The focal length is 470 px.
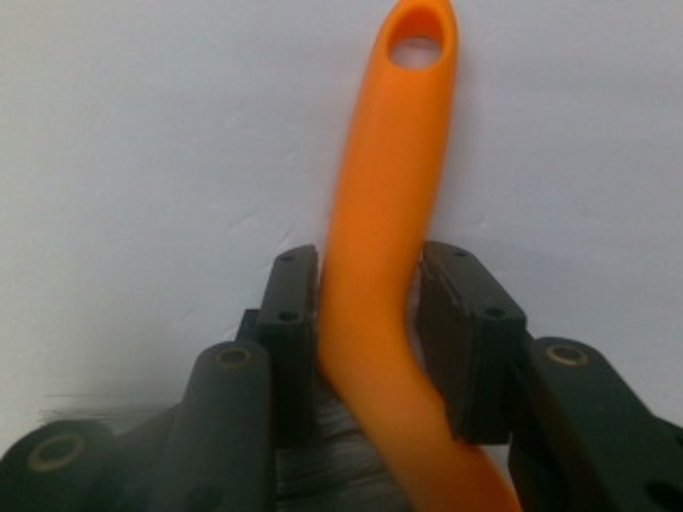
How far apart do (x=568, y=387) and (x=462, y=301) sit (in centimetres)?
2.0

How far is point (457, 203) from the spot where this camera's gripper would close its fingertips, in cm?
3.1

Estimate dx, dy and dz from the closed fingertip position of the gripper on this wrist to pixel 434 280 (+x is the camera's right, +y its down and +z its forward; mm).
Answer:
(11, -2, -28)

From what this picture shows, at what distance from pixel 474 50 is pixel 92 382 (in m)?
0.135

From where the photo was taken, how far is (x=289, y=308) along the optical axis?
0.074 metres

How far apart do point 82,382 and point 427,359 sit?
0.253 ft

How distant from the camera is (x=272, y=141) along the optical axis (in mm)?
126

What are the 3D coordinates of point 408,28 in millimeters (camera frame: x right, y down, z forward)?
(17, -58, 118)

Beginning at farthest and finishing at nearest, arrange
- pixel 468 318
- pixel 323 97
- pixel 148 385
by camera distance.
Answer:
1. pixel 323 97
2. pixel 148 385
3. pixel 468 318

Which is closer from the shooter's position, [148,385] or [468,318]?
[468,318]

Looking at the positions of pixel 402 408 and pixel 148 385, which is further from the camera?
pixel 148 385

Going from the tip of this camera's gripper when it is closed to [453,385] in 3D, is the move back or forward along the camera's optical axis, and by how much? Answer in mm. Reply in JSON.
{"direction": "back", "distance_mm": 37}

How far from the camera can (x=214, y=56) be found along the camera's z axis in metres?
0.137

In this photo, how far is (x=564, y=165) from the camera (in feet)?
0.400

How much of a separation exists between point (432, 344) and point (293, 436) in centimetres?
2.9

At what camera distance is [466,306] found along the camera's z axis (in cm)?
7.3

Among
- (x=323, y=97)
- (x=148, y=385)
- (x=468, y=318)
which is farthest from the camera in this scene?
(x=323, y=97)

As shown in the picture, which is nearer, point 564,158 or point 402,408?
point 402,408

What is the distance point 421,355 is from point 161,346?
59 millimetres

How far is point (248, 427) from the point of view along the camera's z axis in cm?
5.4

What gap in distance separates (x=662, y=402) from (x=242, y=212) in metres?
0.105

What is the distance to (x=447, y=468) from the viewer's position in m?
0.075

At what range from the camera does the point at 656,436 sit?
5.3 cm

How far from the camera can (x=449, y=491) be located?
0.241ft

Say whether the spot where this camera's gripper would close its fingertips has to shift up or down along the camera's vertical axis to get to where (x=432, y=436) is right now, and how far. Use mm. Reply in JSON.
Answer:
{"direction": "down", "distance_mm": 23}

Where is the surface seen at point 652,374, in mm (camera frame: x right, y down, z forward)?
(68, 26, 103)

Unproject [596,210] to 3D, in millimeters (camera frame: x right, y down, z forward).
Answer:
(63, -11, 117)
